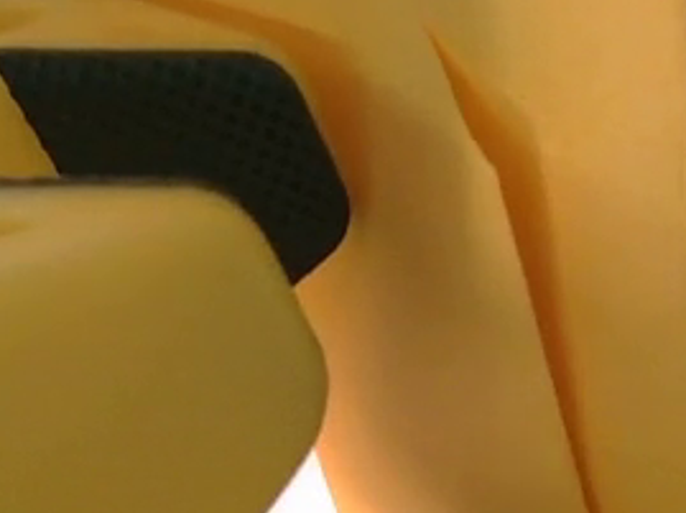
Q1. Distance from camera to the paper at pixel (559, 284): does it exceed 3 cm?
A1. yes

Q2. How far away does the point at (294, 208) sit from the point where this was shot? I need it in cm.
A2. approx. 7.8 cm

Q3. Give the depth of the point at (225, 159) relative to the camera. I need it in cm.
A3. approx. 7.7 cm

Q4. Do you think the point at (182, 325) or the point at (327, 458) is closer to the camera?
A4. the point at (182, 325)

